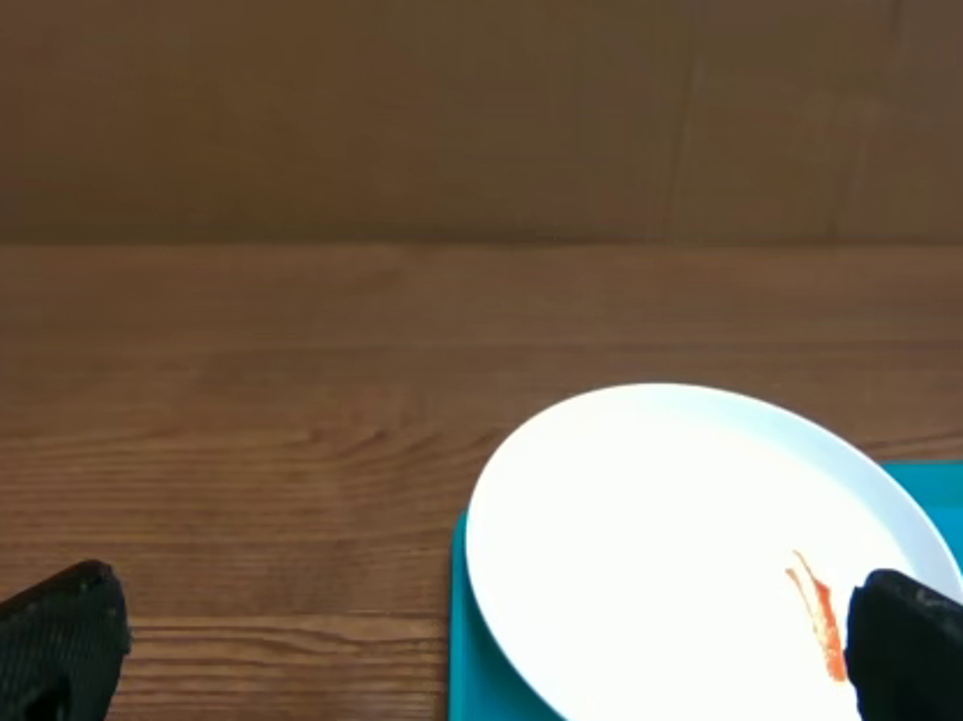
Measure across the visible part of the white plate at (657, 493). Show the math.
Actual size ~ 18.4 cm
Opposite edges: (467, 564), (956, 569)
Size in the image = sqrt((956 - 467)**2 + (569 - 564)**2) = 489 px
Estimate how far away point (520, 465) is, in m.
0.32
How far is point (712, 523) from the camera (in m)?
0.33
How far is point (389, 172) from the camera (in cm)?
59.1
